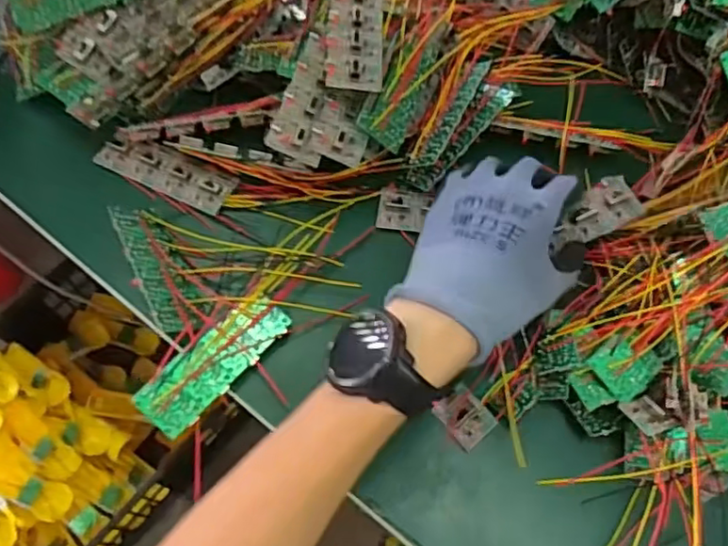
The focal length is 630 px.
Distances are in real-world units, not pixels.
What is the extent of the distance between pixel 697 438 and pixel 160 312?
0.335 m

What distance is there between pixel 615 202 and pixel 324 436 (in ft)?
0.840

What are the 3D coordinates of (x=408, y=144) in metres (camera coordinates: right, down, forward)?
(0.034, -0.094, 0.467)

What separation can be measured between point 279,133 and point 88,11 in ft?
0.574

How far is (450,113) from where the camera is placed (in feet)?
1.494

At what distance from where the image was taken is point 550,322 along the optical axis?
15.77 inches

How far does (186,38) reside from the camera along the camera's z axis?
0.465 meters

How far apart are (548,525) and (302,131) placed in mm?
292

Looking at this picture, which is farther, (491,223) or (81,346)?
(81,346)

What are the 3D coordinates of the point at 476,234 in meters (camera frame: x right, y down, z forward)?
(0.066, -0.022, 0.365)

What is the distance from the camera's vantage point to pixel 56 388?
1034 millimetres

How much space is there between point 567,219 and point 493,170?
68 mm

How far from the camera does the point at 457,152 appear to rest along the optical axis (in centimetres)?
45.7

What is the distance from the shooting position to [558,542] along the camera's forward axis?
362 mm

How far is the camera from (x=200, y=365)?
0.398 m

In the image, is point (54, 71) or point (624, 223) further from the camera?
point (54, 71)

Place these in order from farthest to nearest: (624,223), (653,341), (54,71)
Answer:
(54,71) > (624,223) > (653,341)

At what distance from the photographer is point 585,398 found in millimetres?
371

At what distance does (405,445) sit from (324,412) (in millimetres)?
74

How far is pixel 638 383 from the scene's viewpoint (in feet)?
1.200

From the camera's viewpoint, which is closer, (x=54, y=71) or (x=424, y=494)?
(x=424, y=494)

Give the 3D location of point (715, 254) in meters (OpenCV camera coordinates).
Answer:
(0.206, -0.011, 0.352)

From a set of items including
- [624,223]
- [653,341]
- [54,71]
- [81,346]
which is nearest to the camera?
[653,341]
